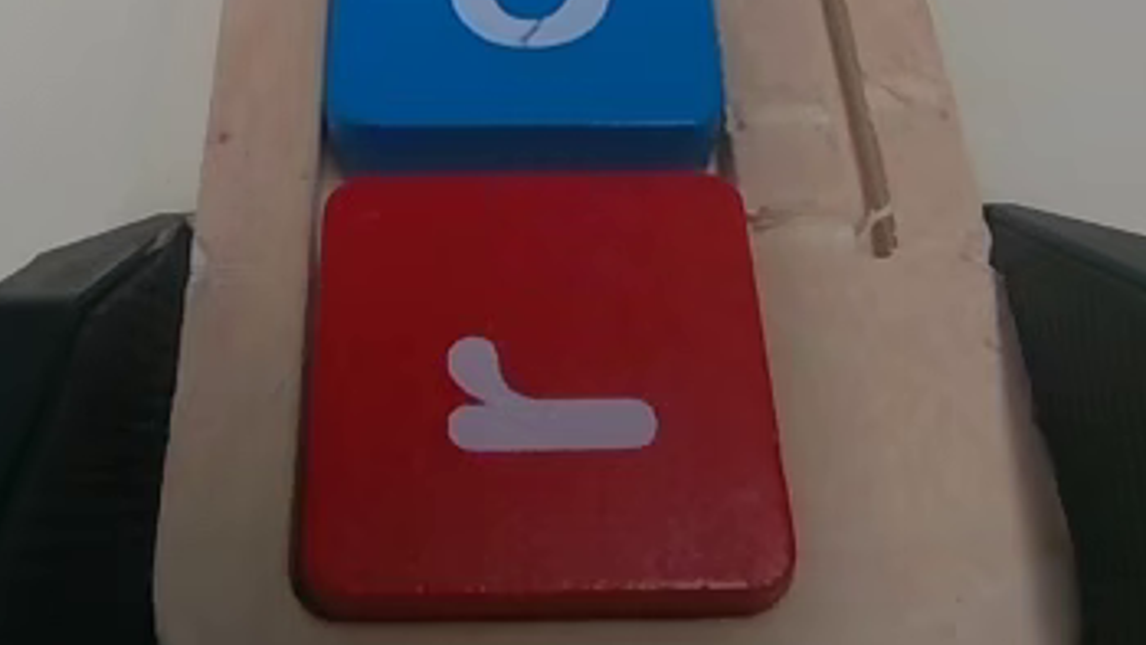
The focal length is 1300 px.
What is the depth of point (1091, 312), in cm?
8.6
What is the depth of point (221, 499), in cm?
8.6
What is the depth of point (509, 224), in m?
0.093
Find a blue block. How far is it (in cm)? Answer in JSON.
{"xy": [525, 18], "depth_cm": 10.2}
